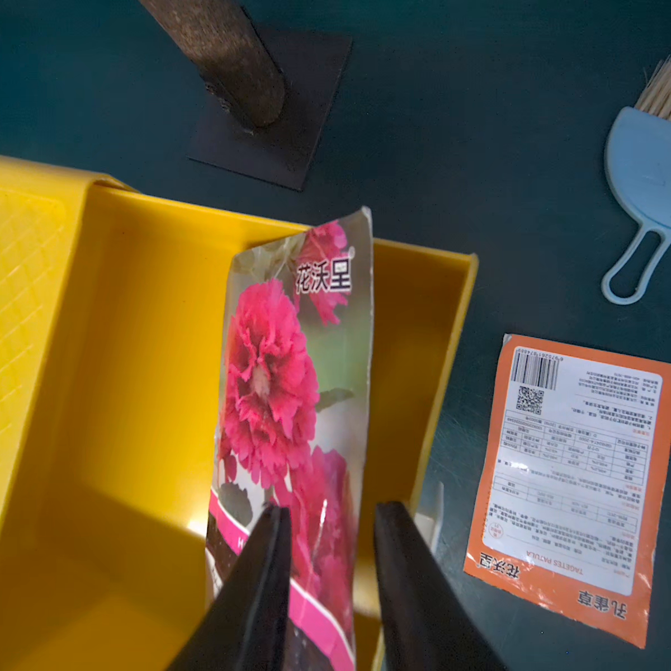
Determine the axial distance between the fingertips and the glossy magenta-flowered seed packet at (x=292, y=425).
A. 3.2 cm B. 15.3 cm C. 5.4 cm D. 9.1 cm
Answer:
A.
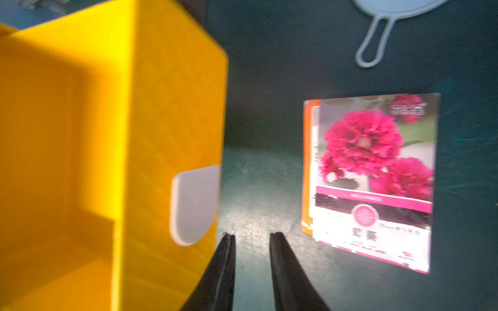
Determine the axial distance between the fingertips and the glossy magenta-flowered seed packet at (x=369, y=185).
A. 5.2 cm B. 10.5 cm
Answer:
B.
